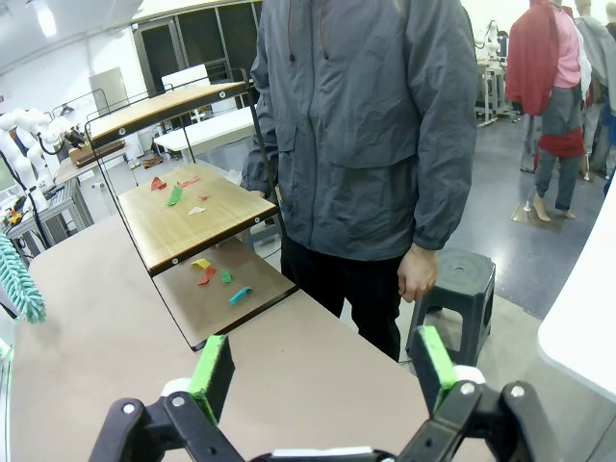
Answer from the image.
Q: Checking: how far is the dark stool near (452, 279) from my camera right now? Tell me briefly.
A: About 1154 mm.
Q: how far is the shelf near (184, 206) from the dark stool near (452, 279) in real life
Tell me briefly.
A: It comes to 951 mm.
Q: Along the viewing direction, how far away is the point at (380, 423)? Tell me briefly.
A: That's 356 mm.
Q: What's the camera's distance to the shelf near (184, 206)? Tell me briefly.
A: 571 mm from the camera.
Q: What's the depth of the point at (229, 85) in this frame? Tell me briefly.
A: The depth is 414 mm.
